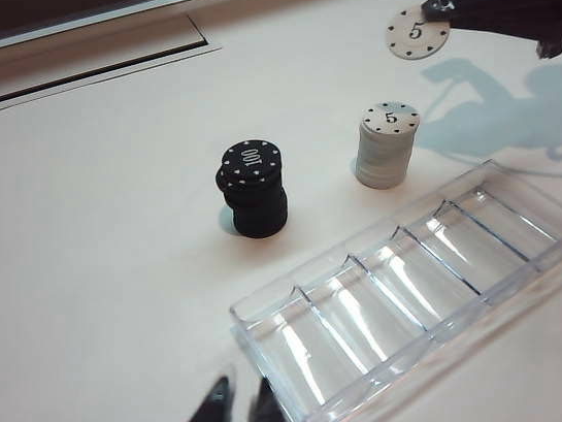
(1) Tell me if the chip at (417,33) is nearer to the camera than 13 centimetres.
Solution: no
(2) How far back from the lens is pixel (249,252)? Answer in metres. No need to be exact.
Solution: 0.31
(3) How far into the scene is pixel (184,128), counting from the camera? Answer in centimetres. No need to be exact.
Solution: 42
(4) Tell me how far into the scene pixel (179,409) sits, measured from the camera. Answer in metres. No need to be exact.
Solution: 0.24
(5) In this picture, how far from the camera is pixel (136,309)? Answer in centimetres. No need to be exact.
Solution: 29
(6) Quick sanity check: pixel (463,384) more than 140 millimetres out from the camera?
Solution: yes
